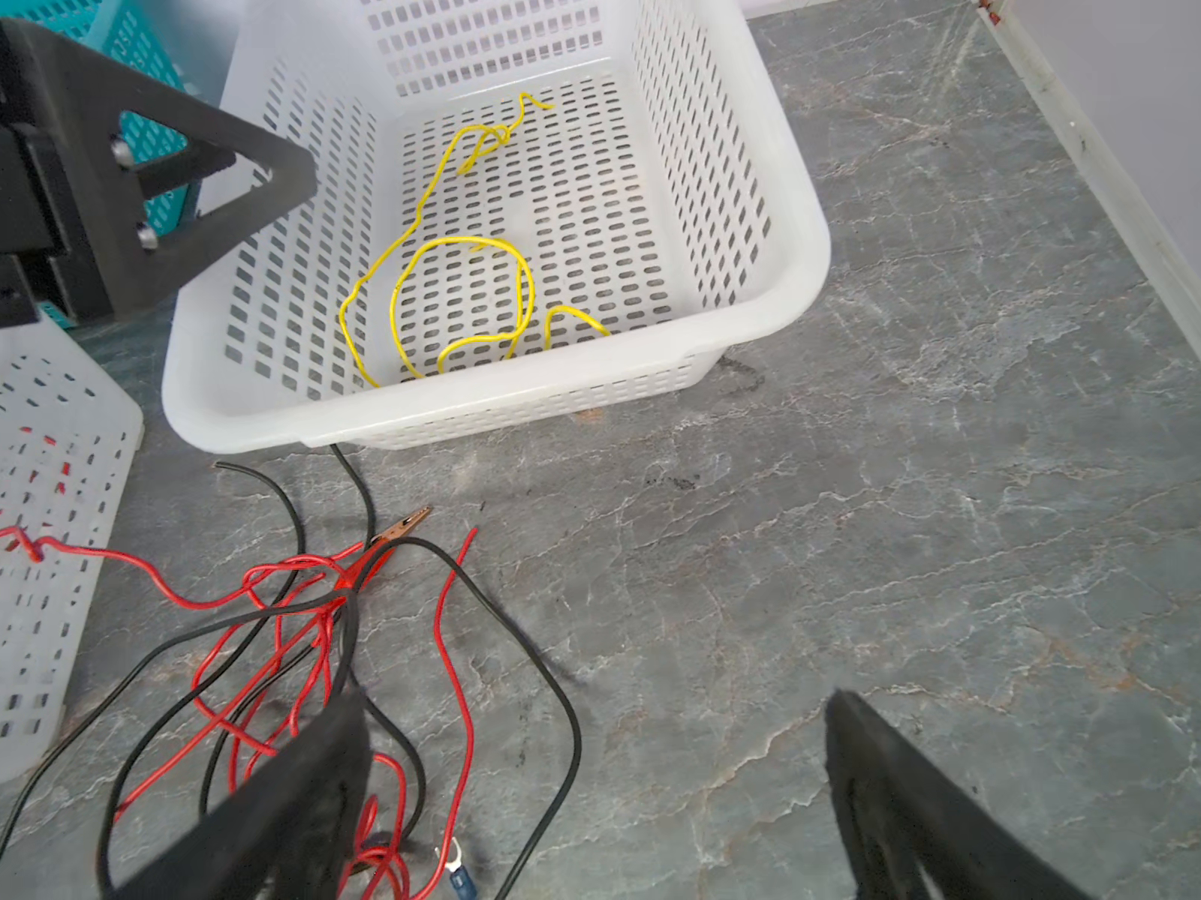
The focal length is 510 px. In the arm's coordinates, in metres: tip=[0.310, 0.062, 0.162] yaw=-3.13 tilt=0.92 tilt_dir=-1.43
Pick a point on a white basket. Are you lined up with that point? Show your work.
White basket: at (29, 429)
Spot straight below the gripper: (644, 700)
Gap right in the picture ≈ -0.287 m
Gap up in the picture ≈ 0.111 m
Picture right, in the arm's axes = (cos(yaw), sin(yaw)) = (cos(-3.13), sin(-3.13)) = (-1.000, -0.012)
Picture up, in the arm's axes = (-sin(yaw), cos(yaw)) = (0.012, -1.000)
Move = gap right × picture right + gap up × picture up = -0.287 × (-1.000, -0.012) + 0.111 × (0.012, -1.000) = (0.288, -0.108) m
Goal = tip + move = (0.310, 0.062) + (0.288, -0.108) = (0.598, -0.046) m
Distance to move = √(0.288² + (-0.108)²) = 0.308 m
Lined up (within 0.02 m)? 0.308 ≥ 0.02, so no
